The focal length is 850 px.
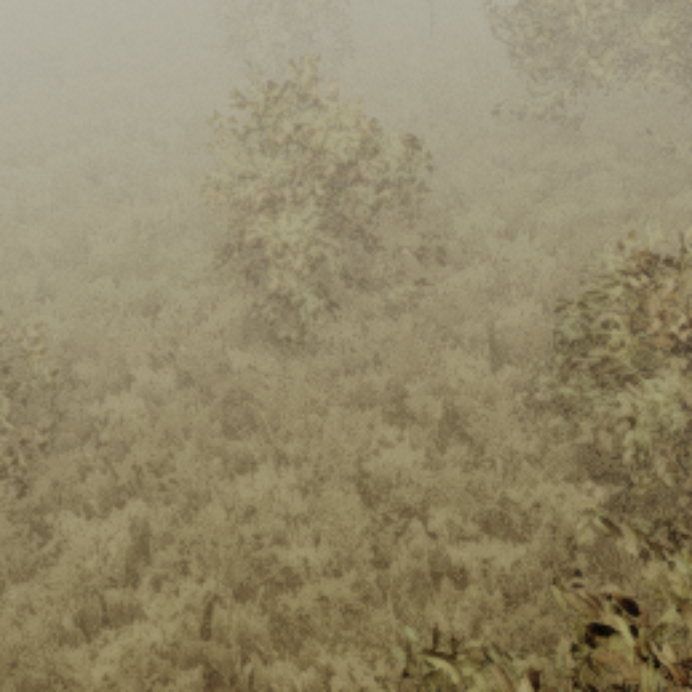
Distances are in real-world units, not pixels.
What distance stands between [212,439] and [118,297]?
10.1 ft

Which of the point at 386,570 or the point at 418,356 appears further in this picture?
the point at 418,356

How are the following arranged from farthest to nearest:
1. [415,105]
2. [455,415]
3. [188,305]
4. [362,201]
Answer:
[415,105] → [188,305] → [362,201] → [455,415]

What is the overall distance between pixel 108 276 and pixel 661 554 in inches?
310

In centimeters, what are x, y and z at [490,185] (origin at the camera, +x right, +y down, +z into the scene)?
(193, -224, 1176)

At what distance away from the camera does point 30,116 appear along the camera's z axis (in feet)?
56.6

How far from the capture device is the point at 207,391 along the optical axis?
8.43 meters

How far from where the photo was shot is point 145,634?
17.7ft

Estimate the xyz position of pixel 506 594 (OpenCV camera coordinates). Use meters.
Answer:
(1.05, 1.65, 6.23)

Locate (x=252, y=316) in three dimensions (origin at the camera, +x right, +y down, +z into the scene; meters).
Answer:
(-0.98, -0.33, 8.69)

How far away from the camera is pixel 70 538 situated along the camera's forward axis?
6.33 meters

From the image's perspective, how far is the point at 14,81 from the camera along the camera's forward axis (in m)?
21.5

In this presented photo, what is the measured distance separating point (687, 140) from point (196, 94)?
9108 millimetres

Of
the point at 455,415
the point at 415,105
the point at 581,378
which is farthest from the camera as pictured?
the point at 415,105

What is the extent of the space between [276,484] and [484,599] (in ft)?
6.11

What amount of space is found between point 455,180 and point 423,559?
7.07 m

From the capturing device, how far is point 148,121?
15499mm

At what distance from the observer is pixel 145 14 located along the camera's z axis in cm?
2586

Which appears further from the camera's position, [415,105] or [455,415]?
[415,105]

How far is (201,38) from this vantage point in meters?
21.8

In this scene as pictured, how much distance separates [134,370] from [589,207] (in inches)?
223

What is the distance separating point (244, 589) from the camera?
6421 millimetres

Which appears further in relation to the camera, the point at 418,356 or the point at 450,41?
the point at 450,41
